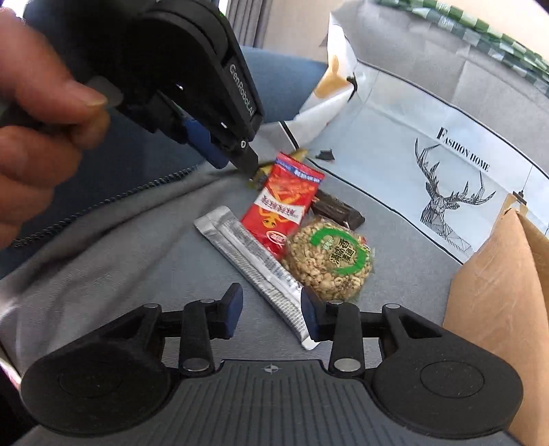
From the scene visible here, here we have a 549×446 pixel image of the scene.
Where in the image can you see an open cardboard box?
[494, 292]

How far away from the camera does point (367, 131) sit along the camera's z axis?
465mm

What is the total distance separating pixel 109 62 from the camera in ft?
0.23

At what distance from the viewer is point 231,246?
0.784 ft

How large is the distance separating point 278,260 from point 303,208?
0.07 metres

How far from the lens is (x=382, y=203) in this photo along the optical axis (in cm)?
36.8

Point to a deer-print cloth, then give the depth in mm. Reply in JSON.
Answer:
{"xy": [429, 165], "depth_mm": 415}

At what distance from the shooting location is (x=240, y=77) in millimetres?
96

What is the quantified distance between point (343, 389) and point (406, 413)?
16 millimetres

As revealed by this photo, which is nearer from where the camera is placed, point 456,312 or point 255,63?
point 456,312

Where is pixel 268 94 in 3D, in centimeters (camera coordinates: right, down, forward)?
(-0.4, -17.5, 29.6)

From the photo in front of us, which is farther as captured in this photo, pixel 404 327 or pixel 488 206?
pixel 488 206

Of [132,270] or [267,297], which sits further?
[267,297]

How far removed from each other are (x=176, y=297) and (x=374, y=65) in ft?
1.81

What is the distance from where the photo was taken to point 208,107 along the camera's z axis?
0.11 meters

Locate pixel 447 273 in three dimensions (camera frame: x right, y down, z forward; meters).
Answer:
(0.238, 0.057, 0.285)

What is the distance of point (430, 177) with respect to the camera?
1.360 feet

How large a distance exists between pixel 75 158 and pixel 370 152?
1.594ft

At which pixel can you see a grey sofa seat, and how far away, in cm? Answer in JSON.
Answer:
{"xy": [144, 247], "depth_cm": 18.8}

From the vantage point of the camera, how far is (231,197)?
11.63 inches
